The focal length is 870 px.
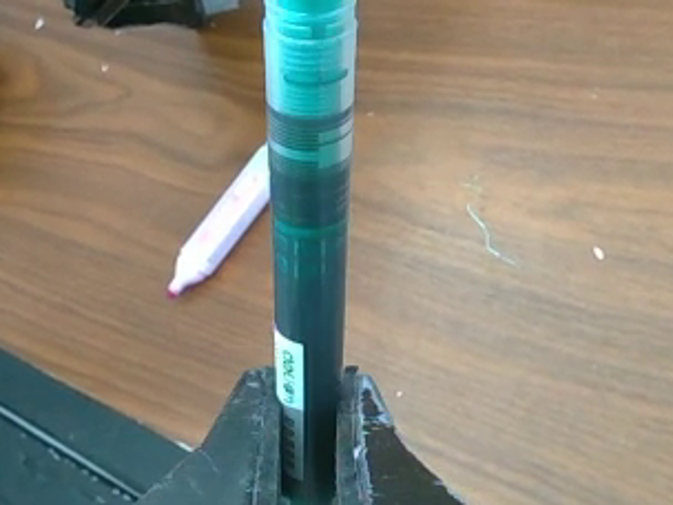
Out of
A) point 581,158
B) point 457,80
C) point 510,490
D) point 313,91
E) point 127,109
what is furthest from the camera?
point 127,109

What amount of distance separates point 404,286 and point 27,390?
0.249 meters

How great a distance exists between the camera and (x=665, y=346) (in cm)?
36.3

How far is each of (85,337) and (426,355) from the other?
0.216 metres

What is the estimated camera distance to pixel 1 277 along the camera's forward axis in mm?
562

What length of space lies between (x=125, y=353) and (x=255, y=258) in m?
0.097

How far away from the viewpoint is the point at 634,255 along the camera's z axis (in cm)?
38.1

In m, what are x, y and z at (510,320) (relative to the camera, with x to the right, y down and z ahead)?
(0.079, 0.031, 0.397)

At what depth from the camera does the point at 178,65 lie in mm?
546

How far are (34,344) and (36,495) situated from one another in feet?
0.304

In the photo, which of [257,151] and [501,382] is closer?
[501,382]

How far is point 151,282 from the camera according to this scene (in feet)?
1.646

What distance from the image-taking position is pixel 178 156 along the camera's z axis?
52.3 cm

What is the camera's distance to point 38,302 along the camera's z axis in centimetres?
53.9

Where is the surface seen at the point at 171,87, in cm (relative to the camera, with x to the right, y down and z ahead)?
(-10.3, -10.2, 54.4)

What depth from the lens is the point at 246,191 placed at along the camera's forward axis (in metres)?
0.473

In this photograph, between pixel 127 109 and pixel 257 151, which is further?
pixel 127 109

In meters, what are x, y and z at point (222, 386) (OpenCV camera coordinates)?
(-0.060, 0.071, 0.457)

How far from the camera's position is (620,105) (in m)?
0.405

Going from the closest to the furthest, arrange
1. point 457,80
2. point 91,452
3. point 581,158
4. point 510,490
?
1. point 510,490
2. point 581,158
3. point 457,80
4. point 91,452

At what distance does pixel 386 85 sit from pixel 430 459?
19.9cm
